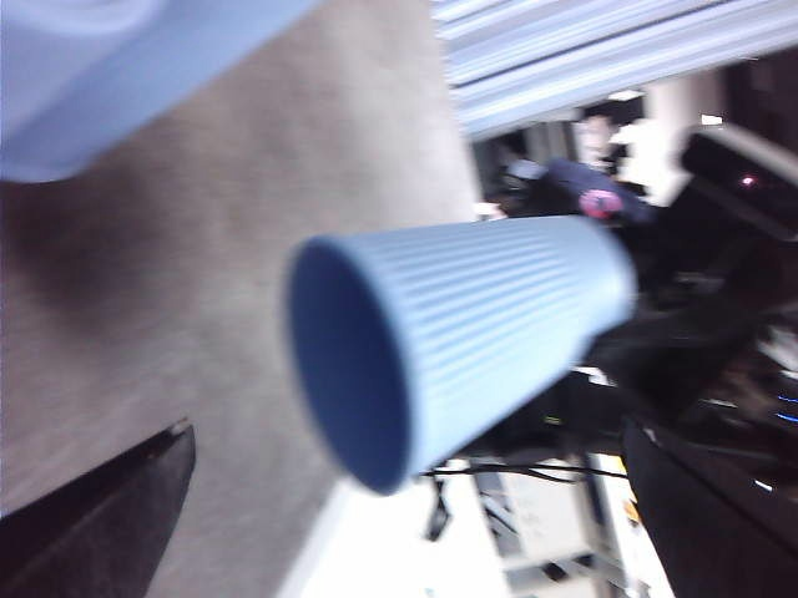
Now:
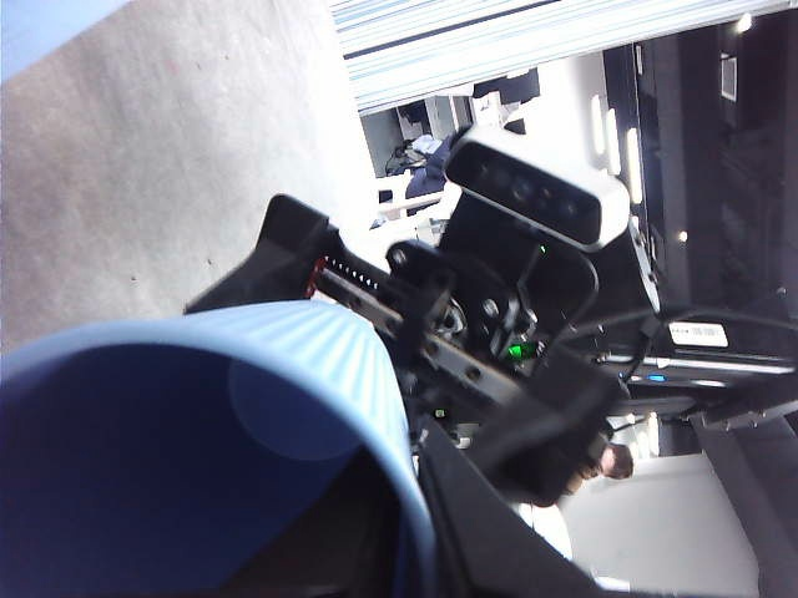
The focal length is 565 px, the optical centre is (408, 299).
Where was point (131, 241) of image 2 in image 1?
[264, 250]
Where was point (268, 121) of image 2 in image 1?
[383, 145]
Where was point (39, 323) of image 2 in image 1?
[187, 318]
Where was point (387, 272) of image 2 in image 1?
moved
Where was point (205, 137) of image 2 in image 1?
[327, 159]
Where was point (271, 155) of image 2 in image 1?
[384, 177]
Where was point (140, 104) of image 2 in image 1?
[274, 128]
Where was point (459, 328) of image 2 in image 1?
moved
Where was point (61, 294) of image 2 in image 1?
[206, 294]
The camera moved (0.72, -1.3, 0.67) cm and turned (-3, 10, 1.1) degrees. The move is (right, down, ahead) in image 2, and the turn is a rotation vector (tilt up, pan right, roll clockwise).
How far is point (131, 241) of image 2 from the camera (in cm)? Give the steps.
Same point in image 1: (264, 250)
Lens distortion: small
With the camera's turn undone = (264, 250) rotated by (3, -10, -1.1) degrees = (150, 220)
Disparity in y = 220 - 241 = -21 px
Pixels from centre = 220 - 299 = -79 px
Depth = (focal length · move down - pixels from centre · move ahead) / disparity = (565 · (-1.3) - (-79) · 0.67) / (-21) = (-734.5 - (-52.93)) / (-21) = -681.57 / (-21) = 32.5 cm
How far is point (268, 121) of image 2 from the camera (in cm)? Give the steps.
Same point in image 1: (383, 145)
Lens distortion: small
With the camera's turn undone = (383, 145) rotated by (3, -10, -1.1) degrees = (278, 110)
Disparity in y = 110 - 121 = -11 px
Pixels from centre = 110 - 299 = -189 px
Depth = (focal length · move down - pixels from centre · move ahead) / disparity = (565 · (-1.3) - (-189) · 0.67) / (-11) = (-734.5 - (-126.63)) / (-11) = -607.87 / (-11) = 55.3 cm
